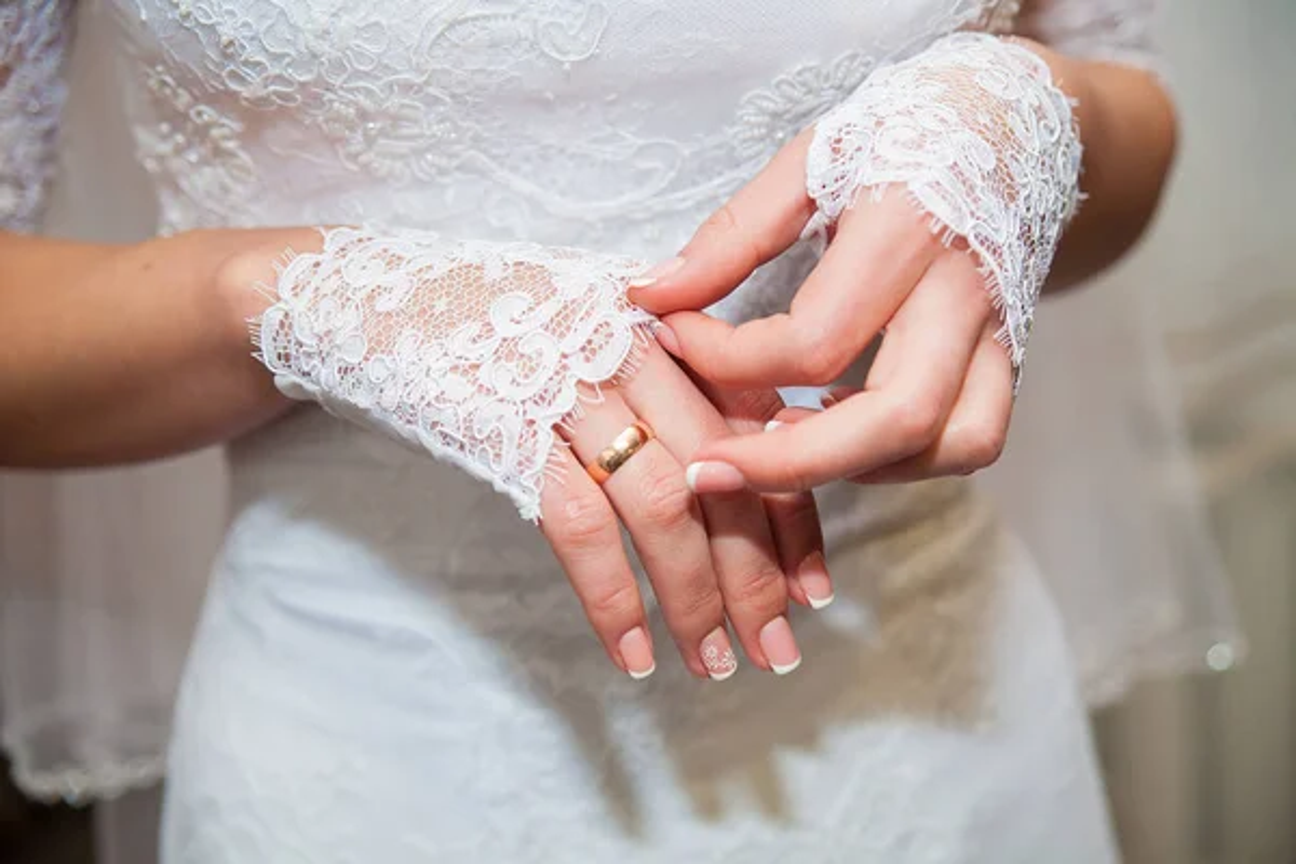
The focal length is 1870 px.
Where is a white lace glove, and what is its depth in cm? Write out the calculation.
Pixel: (454, 342)
Edge pixels: (255, 325), (631, 359)
Size in the image = sqrt((631 - 255)**2 + (359 - 325)**2) = 378 px
Physical size ~ 10.5 cm
Distance = focal length * physical size / size in the image = 1870 * 10.5 / 378 = 51.9 cm
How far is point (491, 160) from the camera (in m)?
0.602
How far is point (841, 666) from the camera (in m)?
0.660
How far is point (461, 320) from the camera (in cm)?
51.9
